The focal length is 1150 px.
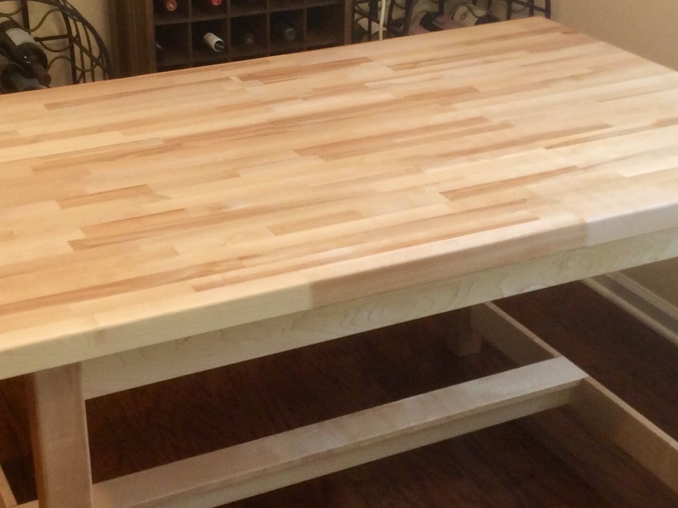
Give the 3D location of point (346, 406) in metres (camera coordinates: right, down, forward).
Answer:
(0.02, 0.33, 2.47)

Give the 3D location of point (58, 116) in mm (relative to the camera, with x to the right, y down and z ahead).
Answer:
(-450, -221, 1834)

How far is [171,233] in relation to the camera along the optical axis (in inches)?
57.2

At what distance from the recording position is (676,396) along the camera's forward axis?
2516 mm

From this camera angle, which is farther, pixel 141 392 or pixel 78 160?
pixel 141 392

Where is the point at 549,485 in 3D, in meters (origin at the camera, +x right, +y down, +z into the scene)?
(0.40, 0.44, 2.23)

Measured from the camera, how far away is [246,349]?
1447 millimetres

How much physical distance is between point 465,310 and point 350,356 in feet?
0.95

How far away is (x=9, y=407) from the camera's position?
244 cm

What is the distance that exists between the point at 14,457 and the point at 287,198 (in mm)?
1038

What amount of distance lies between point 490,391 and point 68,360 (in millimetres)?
1005

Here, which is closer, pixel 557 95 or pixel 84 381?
pixel 84 381

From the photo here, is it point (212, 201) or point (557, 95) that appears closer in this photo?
point (212, 201)

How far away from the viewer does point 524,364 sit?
2.39m

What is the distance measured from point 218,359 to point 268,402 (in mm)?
1060

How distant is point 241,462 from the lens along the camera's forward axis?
6.09 ft

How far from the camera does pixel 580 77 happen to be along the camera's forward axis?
205 cm

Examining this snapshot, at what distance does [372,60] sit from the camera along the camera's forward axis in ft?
6.95

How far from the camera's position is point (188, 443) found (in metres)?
2.34

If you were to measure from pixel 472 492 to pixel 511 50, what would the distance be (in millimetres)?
837

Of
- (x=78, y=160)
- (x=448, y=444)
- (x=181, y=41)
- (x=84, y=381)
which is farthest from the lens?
(x=181, y=41)

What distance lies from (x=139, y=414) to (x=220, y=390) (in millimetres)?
194

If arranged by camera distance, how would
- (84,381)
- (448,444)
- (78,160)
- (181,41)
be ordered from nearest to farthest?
(84,381), (78,160), (448,444), (181,41)
